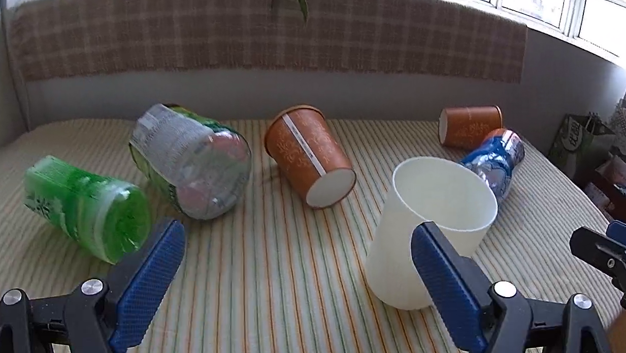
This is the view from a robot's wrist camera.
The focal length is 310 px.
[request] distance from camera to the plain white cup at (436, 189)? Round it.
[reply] 21 centimetres
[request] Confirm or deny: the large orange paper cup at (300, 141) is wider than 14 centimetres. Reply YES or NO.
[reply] NO
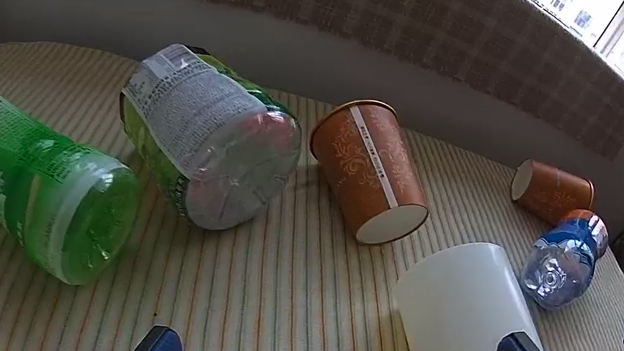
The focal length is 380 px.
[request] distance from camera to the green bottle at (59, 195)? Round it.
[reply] 13 centimetres
